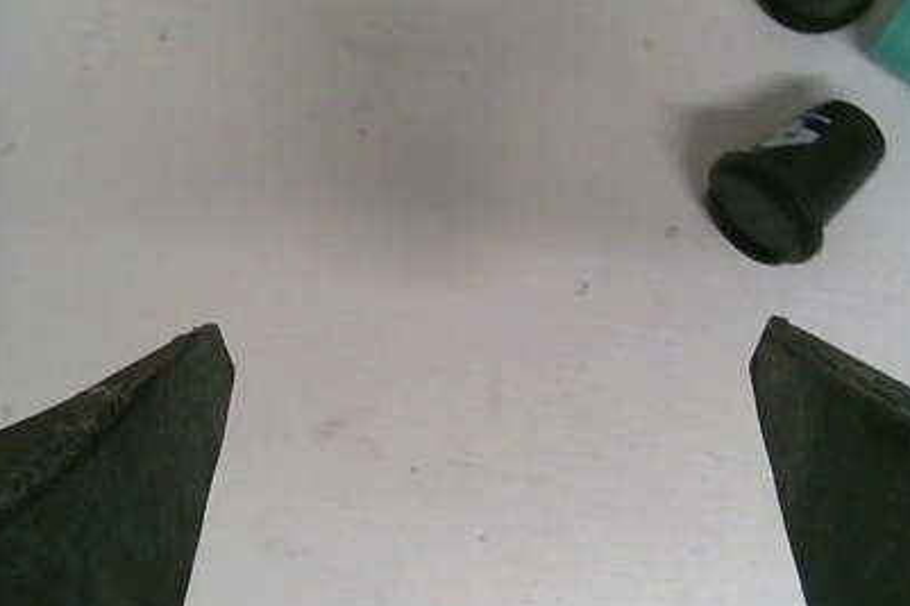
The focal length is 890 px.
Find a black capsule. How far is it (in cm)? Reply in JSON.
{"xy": [797, 180], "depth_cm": 23.3}
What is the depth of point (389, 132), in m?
0.270
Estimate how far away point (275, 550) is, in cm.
25.8
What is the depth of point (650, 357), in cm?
26.0
